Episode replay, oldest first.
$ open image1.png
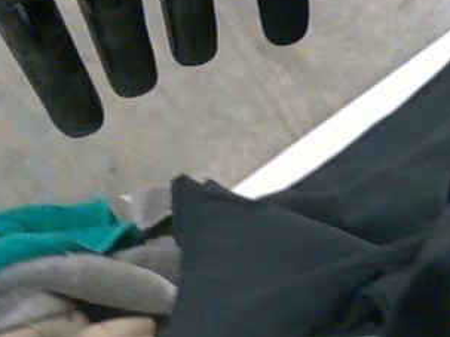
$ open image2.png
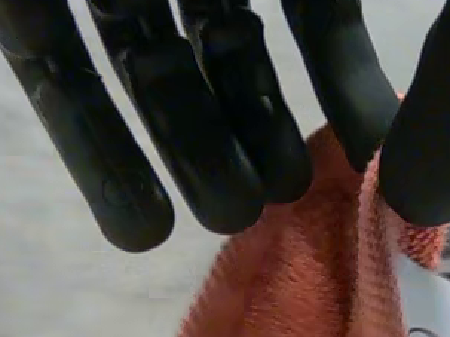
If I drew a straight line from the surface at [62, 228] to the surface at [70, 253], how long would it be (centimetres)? 3.0 cm.
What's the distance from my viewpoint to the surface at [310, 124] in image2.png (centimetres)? 100.3 cm.
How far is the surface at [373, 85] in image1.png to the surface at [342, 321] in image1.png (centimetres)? 49.0 cm.
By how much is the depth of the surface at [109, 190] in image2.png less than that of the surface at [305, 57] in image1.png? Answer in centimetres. 59.9 cm.
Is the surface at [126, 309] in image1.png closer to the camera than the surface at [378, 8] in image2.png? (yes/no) Yes.
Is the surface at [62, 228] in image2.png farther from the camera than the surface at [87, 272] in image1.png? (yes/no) Yes.
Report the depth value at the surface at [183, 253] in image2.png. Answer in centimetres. 77.4 cm.
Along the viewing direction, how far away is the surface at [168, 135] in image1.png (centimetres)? 70.0 cm.
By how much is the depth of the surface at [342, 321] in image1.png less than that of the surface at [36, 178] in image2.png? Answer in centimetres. 35.8 cm.
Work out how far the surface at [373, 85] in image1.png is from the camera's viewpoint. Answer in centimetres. 74.9 cm.
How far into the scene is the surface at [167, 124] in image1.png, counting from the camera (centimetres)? 69.8 cm.
